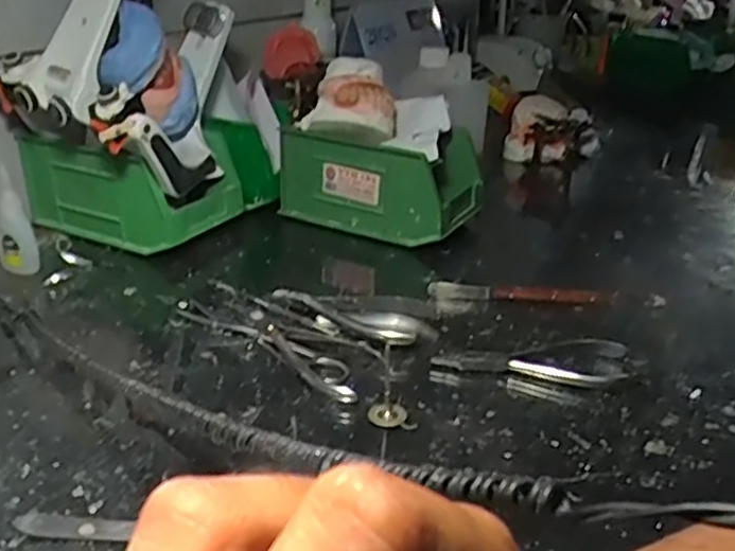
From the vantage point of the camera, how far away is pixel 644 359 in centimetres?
49.0

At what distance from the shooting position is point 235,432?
0.321 meters

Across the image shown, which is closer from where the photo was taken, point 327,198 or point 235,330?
point 235,330

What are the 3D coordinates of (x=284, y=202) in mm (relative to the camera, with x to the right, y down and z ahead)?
(-80, -70, 710)

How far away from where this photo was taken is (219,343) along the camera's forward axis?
0.497 metres

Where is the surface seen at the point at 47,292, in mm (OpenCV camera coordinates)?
(-249, 14, 567)

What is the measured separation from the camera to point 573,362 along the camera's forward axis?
497mm

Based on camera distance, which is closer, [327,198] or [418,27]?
[327,198]

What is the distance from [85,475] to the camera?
1.239ft

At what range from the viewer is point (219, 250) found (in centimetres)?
63.9

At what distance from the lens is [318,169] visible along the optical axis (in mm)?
683

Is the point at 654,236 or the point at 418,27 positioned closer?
the point at 654,236

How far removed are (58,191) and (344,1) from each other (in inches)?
20.48

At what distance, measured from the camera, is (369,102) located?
665 mm

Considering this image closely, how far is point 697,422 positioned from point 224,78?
52.3 centimetres

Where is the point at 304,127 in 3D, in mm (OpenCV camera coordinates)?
(-57, -134, 672)

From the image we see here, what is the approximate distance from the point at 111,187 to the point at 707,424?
0.472 m

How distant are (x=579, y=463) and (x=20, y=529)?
0.282m

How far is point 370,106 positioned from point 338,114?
30 millimetres

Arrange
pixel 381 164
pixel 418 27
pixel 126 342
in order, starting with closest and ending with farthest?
pixel 126 342 → pixel 381 164 → pixel 418 27

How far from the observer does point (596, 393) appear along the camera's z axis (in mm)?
460

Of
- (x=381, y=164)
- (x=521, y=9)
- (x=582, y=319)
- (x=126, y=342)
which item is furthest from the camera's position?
(x=521, y=9)

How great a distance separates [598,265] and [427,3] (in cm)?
66.5
